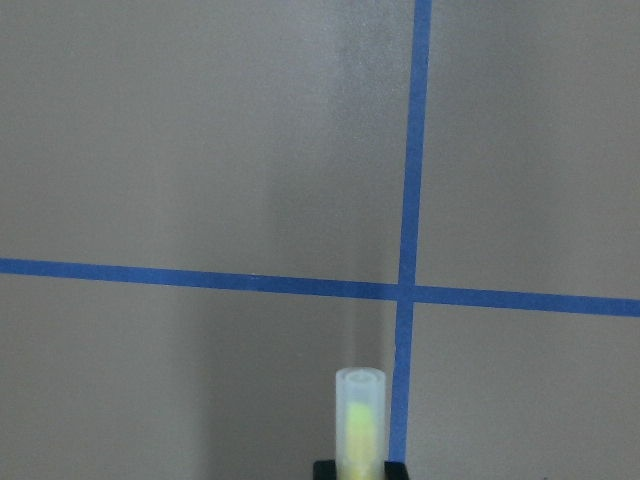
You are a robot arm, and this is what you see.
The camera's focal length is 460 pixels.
**How far away does pixel x=492, y=19 sit from the point where this was shot?**
It's roughly 27.3 cm from the lens.

**What's the range from the camera to pixel x=388, y=366?**
27.8 cm.

**Guess how far pixel x=346, y=448 is from the lens.**
Estimated at 15.1 cm.

